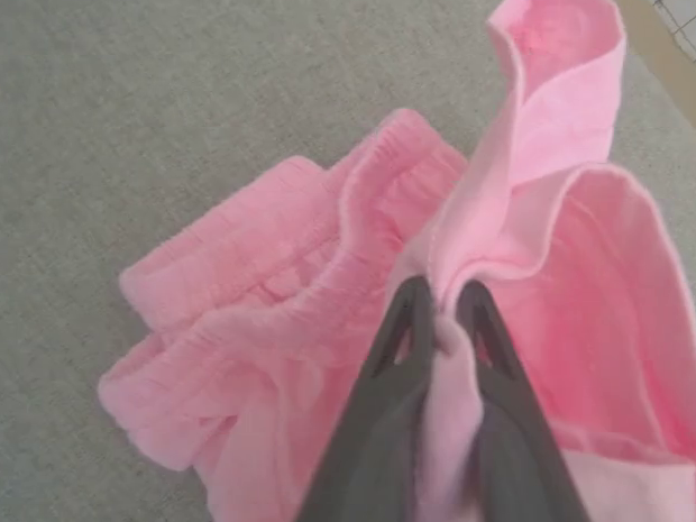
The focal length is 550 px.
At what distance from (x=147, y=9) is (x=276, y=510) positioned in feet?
0.59

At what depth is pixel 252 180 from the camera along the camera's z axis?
0.681ft

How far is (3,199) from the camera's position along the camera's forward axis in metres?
0.19

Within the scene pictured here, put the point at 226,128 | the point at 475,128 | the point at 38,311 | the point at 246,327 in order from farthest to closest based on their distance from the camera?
the point at 475,128 > the point at 226,128 > the point at 38,311 > the point at 246,327

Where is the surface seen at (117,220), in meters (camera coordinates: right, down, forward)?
(-0.076, -0.014, 0.195)

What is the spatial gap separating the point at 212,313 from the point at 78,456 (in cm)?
6.3

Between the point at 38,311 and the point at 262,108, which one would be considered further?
the point at 262,108

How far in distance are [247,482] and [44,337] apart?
0.08 m

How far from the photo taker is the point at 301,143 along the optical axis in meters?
0.22

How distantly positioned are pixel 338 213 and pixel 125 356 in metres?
0.08

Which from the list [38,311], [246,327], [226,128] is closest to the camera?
[246,327]

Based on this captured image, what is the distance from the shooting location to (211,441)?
0.17 metres

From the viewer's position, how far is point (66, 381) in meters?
0.18

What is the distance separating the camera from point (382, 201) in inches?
7.08

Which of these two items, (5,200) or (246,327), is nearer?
(246,327)

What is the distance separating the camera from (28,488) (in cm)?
17.5

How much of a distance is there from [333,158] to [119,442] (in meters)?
0.12

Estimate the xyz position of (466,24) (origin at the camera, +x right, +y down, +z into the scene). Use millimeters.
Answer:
(56, -112, 253)

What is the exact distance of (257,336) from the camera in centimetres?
16.1

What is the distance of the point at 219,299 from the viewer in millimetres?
173

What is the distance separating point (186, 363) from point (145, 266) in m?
0.03

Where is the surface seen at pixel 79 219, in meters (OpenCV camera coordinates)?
(-0.087, -0.014, 0.193)

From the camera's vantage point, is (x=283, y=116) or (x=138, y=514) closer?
(x=138, y=514)
